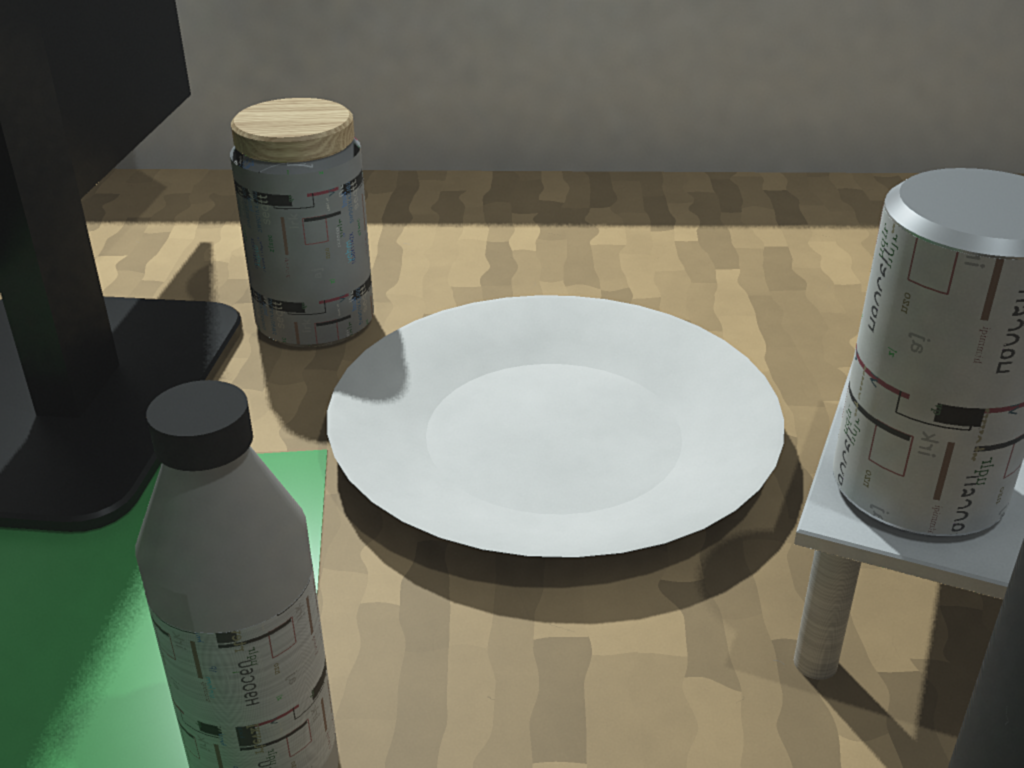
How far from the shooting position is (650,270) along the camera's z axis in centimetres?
77.5

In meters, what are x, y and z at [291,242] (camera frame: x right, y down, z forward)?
(-0.129, -0.083, 0.643)

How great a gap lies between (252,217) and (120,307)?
13.0cm

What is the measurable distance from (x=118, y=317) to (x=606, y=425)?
321 millimetres

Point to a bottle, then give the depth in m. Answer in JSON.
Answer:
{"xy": [232, 591], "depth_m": 0.341}

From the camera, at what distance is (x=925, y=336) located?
368 millimetres

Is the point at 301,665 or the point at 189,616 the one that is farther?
the point at 301,665

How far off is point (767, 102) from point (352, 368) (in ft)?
1.486

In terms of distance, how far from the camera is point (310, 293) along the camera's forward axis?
662 mm

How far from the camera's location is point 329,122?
2.075ft

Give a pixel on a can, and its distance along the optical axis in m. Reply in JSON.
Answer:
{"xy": [940, 358], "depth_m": 0.368}

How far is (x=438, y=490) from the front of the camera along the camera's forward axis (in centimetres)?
55.8

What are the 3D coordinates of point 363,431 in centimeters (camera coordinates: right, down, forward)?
(-7.9, 2.5, 58.6)

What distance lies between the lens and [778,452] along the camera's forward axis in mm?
559

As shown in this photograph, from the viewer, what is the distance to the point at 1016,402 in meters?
0.375

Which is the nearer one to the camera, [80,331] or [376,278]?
[80,331]

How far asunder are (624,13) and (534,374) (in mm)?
352

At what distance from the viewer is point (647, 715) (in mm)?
448

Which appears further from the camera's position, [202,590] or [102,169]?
[102,169]
